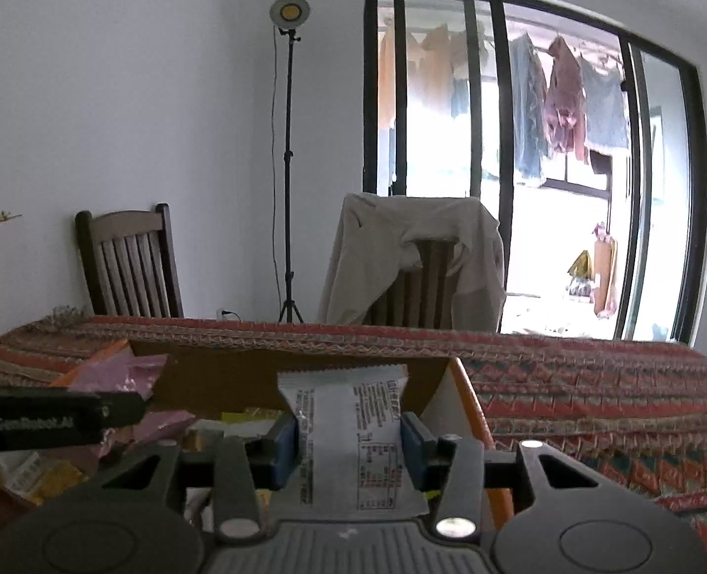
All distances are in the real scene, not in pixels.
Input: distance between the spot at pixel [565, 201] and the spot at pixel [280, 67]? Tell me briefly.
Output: Roughly 2.95m in a straight line.
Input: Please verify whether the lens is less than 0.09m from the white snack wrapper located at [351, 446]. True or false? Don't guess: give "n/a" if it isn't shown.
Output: False.
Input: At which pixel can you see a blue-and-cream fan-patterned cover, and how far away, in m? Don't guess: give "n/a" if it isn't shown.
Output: n/a
